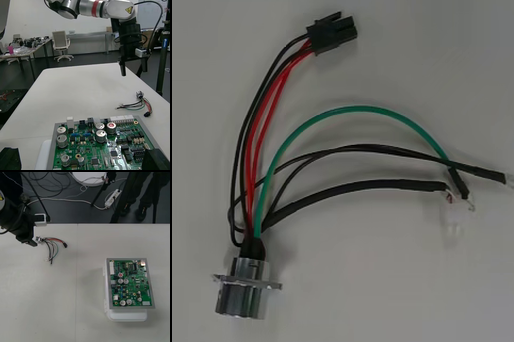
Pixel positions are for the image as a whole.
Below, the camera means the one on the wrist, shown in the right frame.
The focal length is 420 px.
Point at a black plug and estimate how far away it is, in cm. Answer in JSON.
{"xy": [332, 36], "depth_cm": 21.4}
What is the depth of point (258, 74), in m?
0.226
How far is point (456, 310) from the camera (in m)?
0.232
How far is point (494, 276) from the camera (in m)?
0.230
